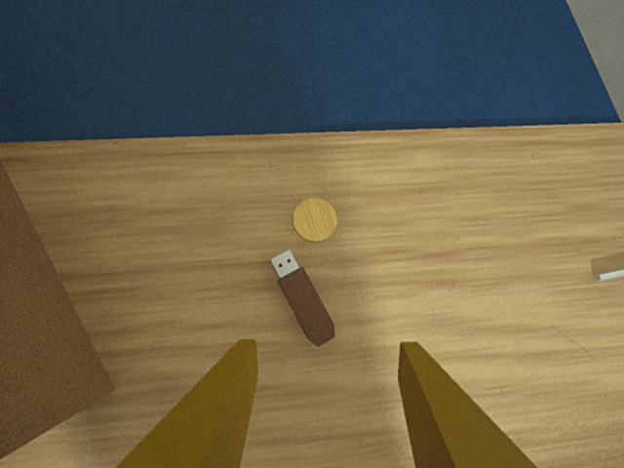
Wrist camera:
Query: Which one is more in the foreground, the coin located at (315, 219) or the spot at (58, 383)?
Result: The spot at (58, 383) is nearer.
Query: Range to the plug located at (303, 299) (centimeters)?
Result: 20.0 cm, roughly.
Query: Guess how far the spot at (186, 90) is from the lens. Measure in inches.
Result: The camera is 8.9 in from the spot at (186, 90).
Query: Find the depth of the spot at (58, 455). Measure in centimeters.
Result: Close to 18.2 cm.
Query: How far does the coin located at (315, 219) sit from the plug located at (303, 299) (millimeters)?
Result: approx 46 mm
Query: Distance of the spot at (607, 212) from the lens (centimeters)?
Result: The spot at (607, 212) sits about 24.1 cm away.
